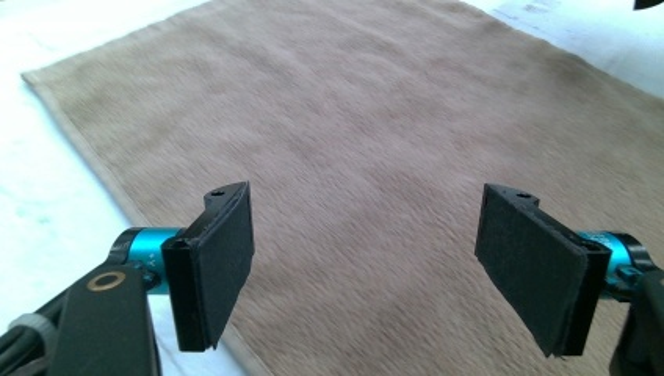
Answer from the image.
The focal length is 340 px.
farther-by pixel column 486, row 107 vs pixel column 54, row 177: 65 mm
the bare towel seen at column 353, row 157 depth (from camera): 215 mm
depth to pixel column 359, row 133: 227 mm
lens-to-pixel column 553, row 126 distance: 247 mm
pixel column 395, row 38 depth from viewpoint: 300 mm
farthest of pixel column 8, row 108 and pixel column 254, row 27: pixel column 254, row 27
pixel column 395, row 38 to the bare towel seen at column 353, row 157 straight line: 148 mm
